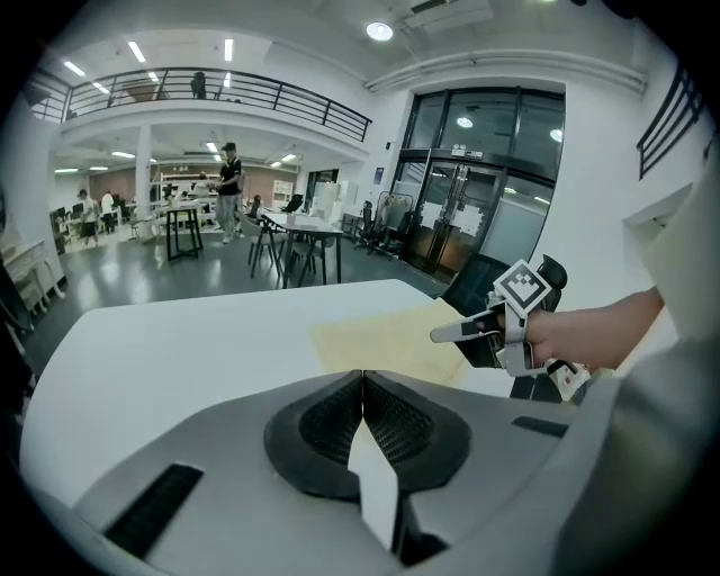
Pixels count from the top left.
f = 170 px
I want the one farther from the camera, the pants at (377,338) or the spot at (318,264). Tell me briefly.
Answer:
The spot at (318,264) is further away.
I want the one farther from the camera, the spot at (267,259) or the spot at (332,361). Tell me briefly.
Answer:
The spot at (267,259) is further away.
I want the one farther from the camera, the spot at (512,236) or the spot at (344,234). Tell me briefly.
Answer:
The spot at (344,234) is further away.
